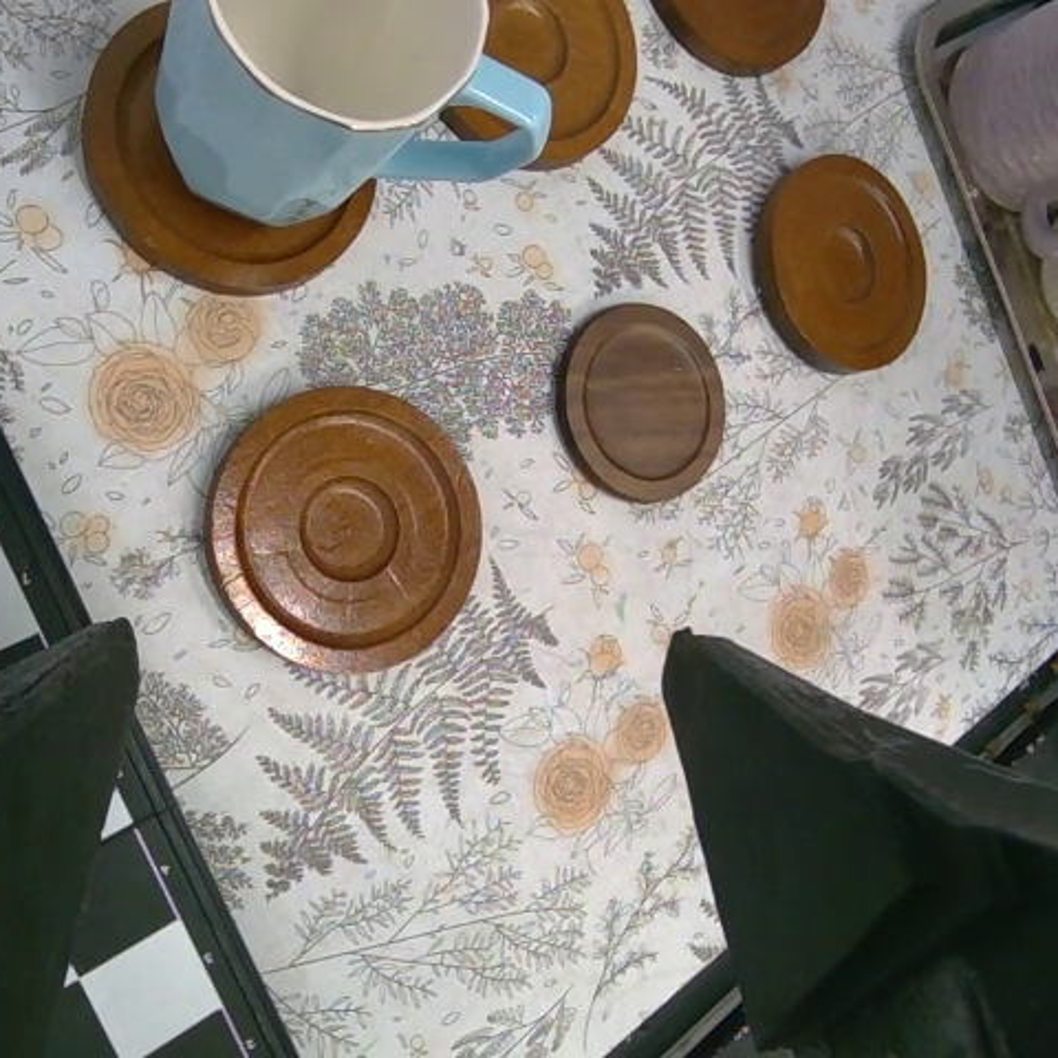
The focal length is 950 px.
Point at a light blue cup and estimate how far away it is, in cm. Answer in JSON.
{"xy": [252, 78], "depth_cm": 24.0}
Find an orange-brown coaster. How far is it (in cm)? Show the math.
Location: (344, 516)
Edge pixels: (343, 389), (343, 671)
Apparent size = 671 - 389 = 282 px
Physical size ~ 10.7 cm
Depth = focal length * physical size / apparent size = 950 * 10.7 / 282 = 36.0 cm
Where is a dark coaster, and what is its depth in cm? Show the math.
Location: (642, 386)
Edge pixels: (642, 305), (642, 501)
Apparent size = 501 - 305 = 196 px
Physical size ~ 8.8 cm
Depth = focal length * physical size / apparent size = 950 * 8.8 / 196 = 42.7 cm
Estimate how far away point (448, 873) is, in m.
0.385
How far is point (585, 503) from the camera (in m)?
0.417
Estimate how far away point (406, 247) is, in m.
0.386
